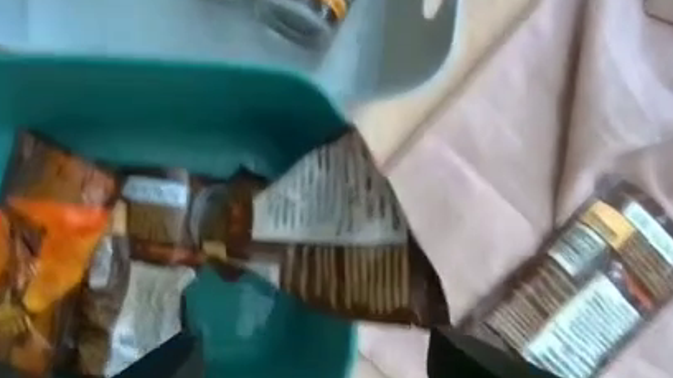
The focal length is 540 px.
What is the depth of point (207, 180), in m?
0.249
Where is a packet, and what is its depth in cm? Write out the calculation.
Location: (583, 296)
Opposite edges: (543, 249), (632, 338)
Size in pixels = √((632 − 543)² + (338 − 249)²) = 126 px
Physical size ≈ 7.2 cm
Depth = focal length × physical size / size in pixels = 540 × 7.2 / 126 = 30.9 cm
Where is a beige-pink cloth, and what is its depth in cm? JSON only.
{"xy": [634, 83], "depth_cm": 27.5}
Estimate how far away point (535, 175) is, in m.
0.292
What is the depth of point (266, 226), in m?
0.212
